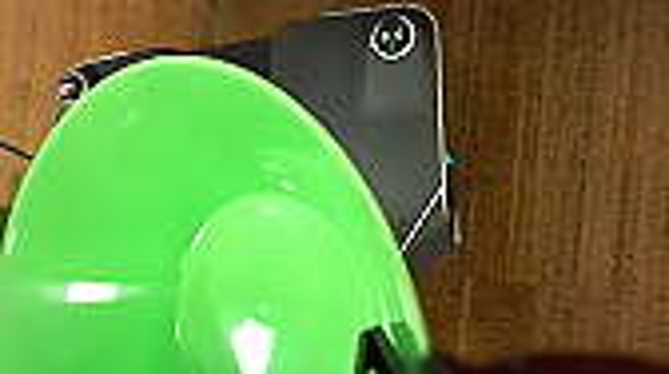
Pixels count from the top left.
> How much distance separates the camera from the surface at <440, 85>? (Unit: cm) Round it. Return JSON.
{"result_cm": 43}
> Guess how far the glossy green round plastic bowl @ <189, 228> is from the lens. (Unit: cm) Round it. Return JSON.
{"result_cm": 19}
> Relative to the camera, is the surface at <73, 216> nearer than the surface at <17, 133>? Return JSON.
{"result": true}
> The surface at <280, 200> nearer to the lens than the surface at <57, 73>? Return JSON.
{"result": true}
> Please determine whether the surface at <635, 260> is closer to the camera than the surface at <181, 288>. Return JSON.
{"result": false}
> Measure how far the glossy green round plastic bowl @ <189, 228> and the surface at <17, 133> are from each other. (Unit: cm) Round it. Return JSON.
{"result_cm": 123}
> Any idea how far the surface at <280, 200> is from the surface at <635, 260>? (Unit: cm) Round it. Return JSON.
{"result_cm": 69}
